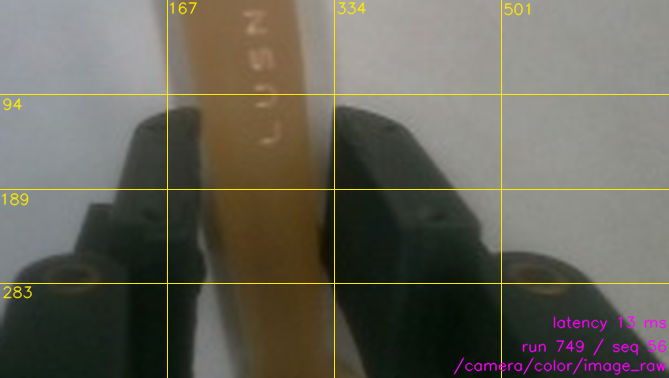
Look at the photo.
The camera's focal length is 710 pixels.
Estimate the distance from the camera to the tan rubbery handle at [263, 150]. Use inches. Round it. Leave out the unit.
3
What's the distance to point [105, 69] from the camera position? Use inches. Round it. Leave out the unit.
4
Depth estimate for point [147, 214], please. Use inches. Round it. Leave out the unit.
3
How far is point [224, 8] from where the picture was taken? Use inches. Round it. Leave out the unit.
3
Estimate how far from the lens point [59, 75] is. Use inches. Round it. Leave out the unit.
4
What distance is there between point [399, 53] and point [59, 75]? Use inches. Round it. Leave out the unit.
2
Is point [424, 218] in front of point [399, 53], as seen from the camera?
Yes.
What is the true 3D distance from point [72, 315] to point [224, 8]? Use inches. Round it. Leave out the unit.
2
